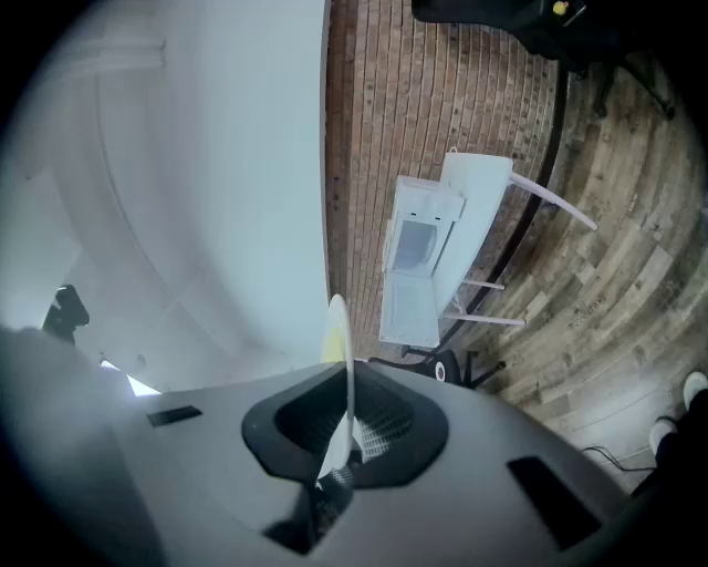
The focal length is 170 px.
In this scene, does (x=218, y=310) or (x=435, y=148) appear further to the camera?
(x=218, y=310)

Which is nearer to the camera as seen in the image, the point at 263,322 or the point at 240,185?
the point at 240,185

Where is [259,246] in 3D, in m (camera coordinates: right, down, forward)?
(-0.759, -0.292, 1.226)

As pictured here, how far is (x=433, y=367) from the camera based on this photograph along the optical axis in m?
1.183

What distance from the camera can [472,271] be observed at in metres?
1.204

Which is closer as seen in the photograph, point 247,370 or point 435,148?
point 435,148

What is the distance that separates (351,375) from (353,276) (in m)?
1.390

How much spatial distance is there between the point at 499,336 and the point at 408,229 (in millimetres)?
1110

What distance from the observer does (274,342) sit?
8.379ft

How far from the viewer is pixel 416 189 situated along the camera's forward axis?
0.544 meters

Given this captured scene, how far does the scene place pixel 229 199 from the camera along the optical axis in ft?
3.178

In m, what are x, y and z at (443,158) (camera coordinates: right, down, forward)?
(0.509, -0.705, 0.756)

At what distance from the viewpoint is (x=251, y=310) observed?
195.1cm

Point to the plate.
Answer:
[337, 330]

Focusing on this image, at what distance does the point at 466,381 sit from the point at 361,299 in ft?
3.969

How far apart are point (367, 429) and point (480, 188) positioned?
688 mm

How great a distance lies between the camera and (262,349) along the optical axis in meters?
2.790

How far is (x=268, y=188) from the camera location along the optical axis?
89.9 cm
